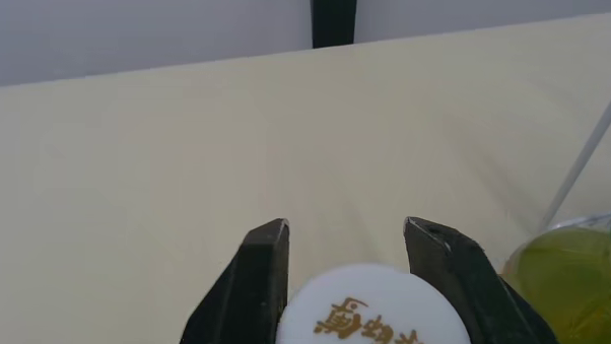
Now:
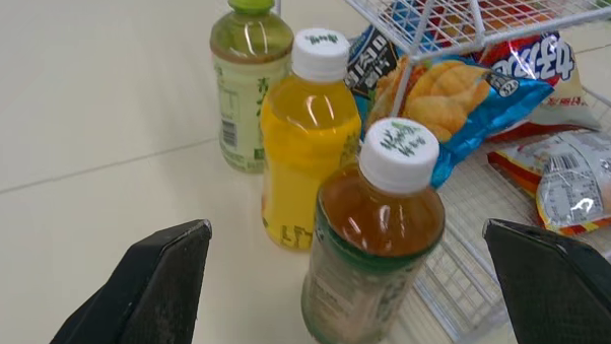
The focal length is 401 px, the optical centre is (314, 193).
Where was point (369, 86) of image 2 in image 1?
out of view
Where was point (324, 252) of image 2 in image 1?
out of view
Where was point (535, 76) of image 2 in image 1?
out of view
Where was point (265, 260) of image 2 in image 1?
out of view
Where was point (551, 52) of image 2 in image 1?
out of view
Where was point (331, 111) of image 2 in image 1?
out of view
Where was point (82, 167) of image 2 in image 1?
out of view
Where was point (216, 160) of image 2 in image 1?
out of view
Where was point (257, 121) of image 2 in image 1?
out of view
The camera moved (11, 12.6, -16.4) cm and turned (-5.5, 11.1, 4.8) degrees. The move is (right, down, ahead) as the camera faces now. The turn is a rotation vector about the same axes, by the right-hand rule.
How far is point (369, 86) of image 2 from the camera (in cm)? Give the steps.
Match in image 1: out of view, so can't triangulate
Estimated depth ≈ 32.9 cm
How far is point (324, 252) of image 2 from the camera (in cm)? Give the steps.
Match in image 1: out of view, so can't triangulate
Estimated depth ≈ 19.6 cm
